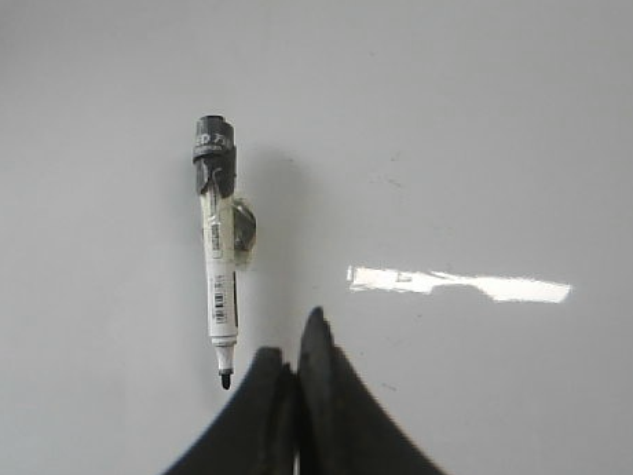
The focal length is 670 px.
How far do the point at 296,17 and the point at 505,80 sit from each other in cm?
12.0

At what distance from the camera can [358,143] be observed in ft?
1.205

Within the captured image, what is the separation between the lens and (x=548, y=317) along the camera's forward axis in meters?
0.355

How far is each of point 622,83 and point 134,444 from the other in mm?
322

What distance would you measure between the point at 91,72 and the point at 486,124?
21.8cm

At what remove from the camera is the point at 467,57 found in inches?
14.77

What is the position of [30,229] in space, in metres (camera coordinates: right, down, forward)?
(-0.152, -0.004, 0.357)

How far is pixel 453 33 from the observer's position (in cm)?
37.7

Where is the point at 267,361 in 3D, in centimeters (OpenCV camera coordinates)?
(-0.8, 2.1, 11.3)

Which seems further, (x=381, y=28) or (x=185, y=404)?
(x=381, y=28)

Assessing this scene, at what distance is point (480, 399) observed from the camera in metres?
0.348

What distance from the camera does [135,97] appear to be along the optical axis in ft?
1.211

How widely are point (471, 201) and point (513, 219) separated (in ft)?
0.079

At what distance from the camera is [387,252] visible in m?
0.359

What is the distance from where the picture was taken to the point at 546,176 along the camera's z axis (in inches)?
14.40

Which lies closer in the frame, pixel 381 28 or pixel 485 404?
pixel 485 404

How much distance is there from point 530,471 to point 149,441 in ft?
0.634

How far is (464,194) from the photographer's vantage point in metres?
0.364

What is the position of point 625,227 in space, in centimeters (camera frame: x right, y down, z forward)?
(16.3, -0.5, 36.2)

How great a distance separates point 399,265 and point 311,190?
0.202ft

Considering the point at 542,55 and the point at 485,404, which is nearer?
the point at 485,404
